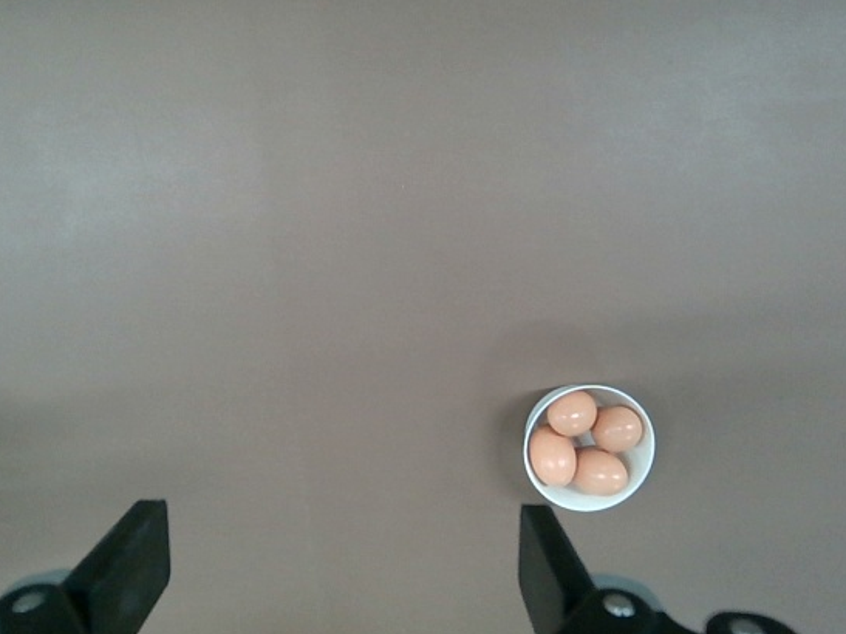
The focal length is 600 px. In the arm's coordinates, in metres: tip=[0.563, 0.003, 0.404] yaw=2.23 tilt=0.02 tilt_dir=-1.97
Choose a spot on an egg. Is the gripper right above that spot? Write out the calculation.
Egg: at (551, 452)
Spot straight below the gripper: (377, 319)
Offset right in the picture ≈ 0.155 m
Offset up in the picture ≈ -0.118 m
Picture right, in the arm's axes = (cos(yaw), sin(yaw)) = (cos(2.23), sin(2.23)) = (-0.612, 0.790)
Picture up, in the arm's axes = (-sin(yaw), cos(yaw)) = (-0.790, -0.612)
Move = offset right × picture right + offset up × picture up = 0.155 × (-0.612, 0.790) + (-0.118) × (-0.790, -0.612) = (-0.002, 0.195) m
Goal = tip + move = (0.563, 0.003) + (-0.002, 0.195) = (0.561, 0.198) m
Length of the move = √((-0.002)² + 0.195²) = 0.195 m
Lined up (within 0.02 m)? 0.195 ≥ 0.02, so no
